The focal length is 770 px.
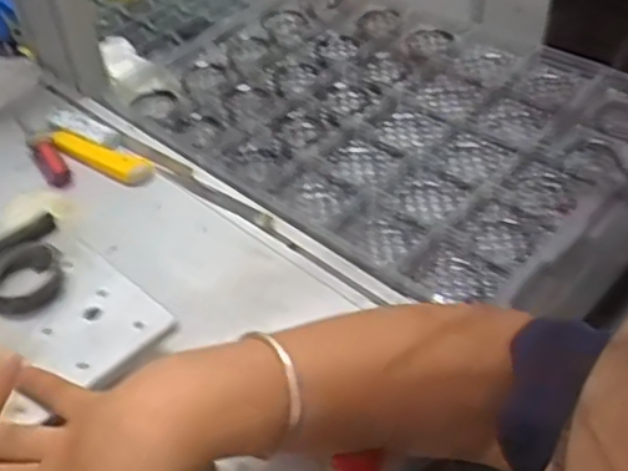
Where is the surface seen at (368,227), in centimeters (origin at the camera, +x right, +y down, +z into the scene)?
(4.1, -0.6, 58.7)

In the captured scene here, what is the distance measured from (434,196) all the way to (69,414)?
0.319 metres

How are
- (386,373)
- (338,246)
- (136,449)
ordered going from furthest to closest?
(338,246)
(386,373)
(136,449)

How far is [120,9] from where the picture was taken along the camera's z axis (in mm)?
1096

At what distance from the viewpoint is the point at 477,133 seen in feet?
2.121

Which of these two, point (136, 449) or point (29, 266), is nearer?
point (136, 449)

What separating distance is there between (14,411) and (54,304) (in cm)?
7.9

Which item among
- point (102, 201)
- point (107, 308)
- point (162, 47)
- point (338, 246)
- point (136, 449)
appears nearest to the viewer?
point (136, 449)

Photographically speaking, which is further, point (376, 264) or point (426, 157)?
point (426, 157)

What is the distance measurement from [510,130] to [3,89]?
468mm

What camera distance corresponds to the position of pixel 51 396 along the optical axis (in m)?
0.429

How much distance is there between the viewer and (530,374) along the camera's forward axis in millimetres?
403

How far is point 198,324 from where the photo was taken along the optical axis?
0.521 meters

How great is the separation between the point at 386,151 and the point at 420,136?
0.033 m

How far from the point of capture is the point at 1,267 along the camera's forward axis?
1.641ft

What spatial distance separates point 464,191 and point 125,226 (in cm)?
26.3

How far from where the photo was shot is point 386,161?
0.642 m

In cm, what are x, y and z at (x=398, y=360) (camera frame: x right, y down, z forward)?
(4.3, 6.4, 39.7)

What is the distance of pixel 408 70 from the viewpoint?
0.720 meters

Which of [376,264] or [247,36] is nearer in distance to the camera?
[376,264]

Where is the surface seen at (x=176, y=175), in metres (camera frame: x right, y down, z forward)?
(-0.113, -0.050, 0.638)

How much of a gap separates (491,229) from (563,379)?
18.5 cm

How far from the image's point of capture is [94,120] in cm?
69.5
